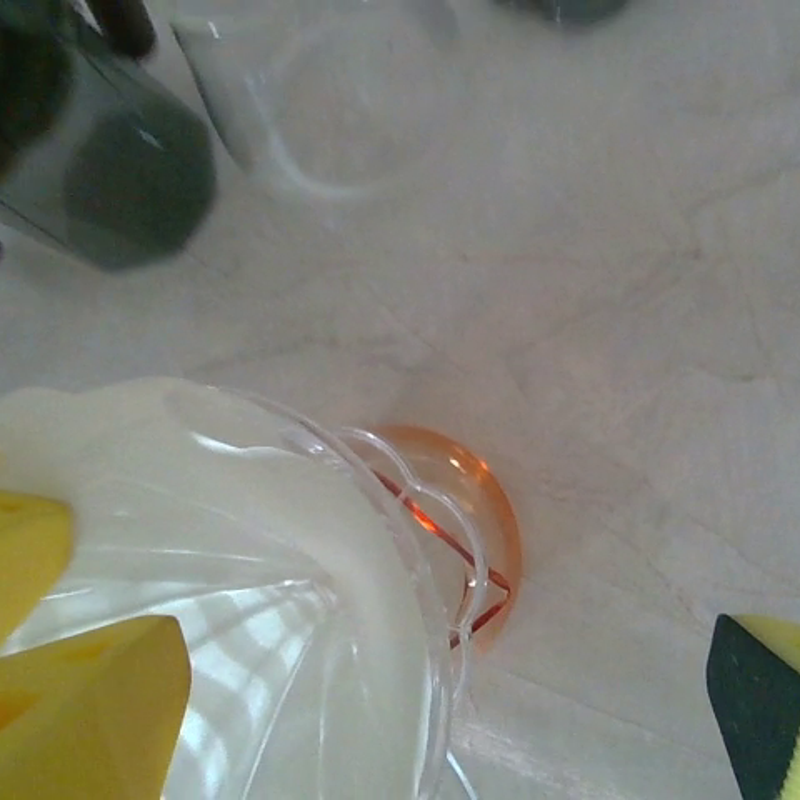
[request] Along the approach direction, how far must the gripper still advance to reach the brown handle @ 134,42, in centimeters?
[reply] Ignoring sideways offset, the brown handle @ 134,42 is ahead of the fingertips along the gripper's pointing direction by 22.0 cm.
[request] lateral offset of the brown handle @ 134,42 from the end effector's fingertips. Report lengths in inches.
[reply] The left/right gap between the gripper fingers and the brown handle @ 134,42 measures 4.8 in left.
